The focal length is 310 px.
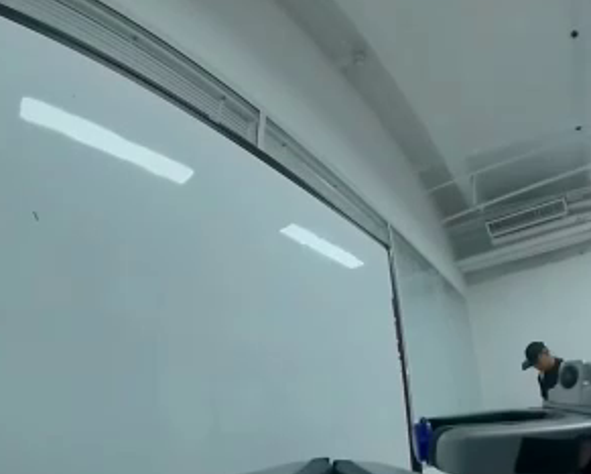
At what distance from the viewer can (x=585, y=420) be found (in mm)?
104

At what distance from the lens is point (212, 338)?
381 mm

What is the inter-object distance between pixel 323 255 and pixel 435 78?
2.34m

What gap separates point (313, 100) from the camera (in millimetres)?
1839

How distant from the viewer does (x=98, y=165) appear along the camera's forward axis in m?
0.36

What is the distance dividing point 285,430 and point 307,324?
18.8 cm

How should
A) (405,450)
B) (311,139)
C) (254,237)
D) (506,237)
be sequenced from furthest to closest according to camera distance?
(506,237)
(311,139)
(405,450)
(254,237)

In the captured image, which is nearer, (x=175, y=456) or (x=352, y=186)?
(x=175, y=456)

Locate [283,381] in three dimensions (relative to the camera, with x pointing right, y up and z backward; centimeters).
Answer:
(-2.2, -22.0, -43.5)

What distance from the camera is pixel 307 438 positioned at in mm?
418

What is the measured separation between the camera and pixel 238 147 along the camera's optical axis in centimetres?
56.7

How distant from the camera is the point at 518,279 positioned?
3346mm

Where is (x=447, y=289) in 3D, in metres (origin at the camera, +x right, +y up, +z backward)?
(1.590, -0.509, -2.928)

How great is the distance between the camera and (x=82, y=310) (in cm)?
28.3

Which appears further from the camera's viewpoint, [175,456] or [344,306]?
[344,306]

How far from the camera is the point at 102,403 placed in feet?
0.84

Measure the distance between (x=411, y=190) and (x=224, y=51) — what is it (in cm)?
214.4

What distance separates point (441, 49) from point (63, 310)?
2.67m

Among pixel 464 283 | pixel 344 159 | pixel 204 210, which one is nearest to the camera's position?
pixel 204 210

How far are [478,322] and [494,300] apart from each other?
375 mm

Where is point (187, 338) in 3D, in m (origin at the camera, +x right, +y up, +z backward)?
(-0.135, -0.121, -0.357)

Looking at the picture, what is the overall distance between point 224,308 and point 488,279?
4.19 m

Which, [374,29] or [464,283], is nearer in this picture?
[374,29]
